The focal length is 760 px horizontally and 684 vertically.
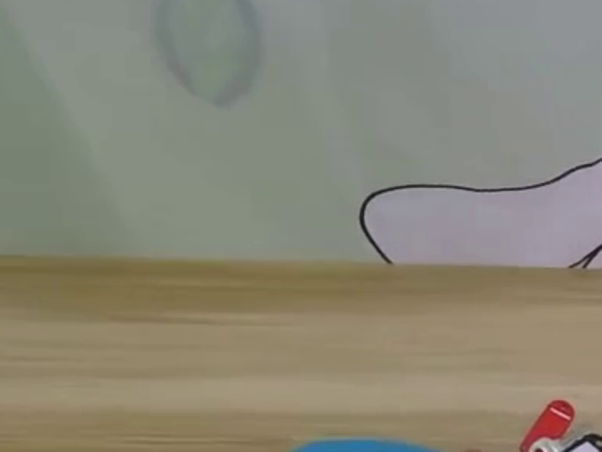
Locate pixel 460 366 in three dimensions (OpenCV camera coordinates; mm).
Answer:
(115, 116, 561)

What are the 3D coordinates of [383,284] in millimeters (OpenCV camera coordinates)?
(64, 51, 621)

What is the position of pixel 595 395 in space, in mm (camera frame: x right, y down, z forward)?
(209, 137, 522)

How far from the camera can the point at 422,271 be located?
62.3cm

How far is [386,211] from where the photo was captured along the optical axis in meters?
0.61

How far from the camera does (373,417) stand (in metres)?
0.53

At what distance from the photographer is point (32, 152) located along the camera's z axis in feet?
2.00

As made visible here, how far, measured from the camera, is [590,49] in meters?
0.45

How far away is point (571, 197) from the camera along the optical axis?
1.825 feet

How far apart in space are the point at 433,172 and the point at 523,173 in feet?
0.22

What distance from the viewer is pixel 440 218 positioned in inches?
23.67

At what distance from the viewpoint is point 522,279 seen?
0.61m

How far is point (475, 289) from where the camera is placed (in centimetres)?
60.8
